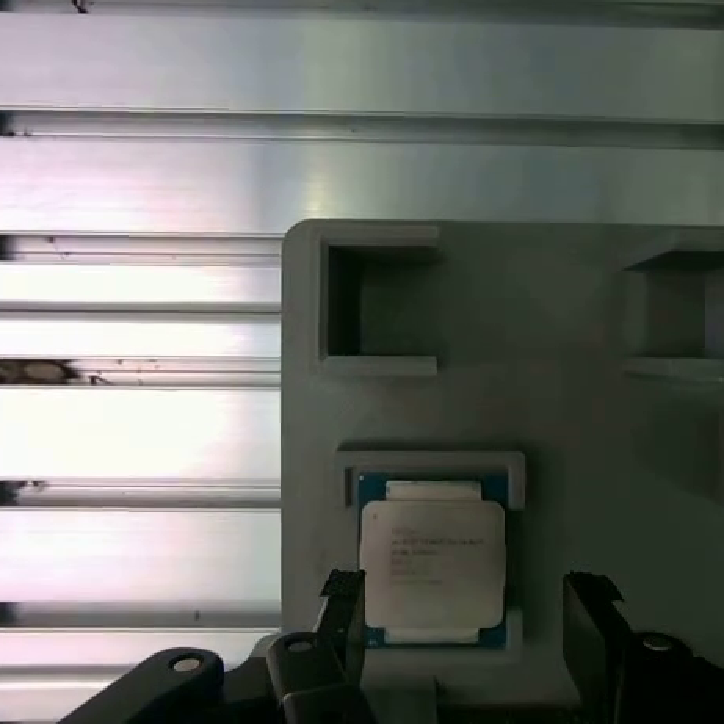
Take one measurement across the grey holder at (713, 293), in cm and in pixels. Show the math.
True size ~ 3.9 cm
Opposite edges: (709, 231), (709, 378)
Size in the image = 378 - 231 = 147 px
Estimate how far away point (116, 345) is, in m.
0.20
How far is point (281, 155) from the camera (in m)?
0.20
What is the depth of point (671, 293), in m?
0.20
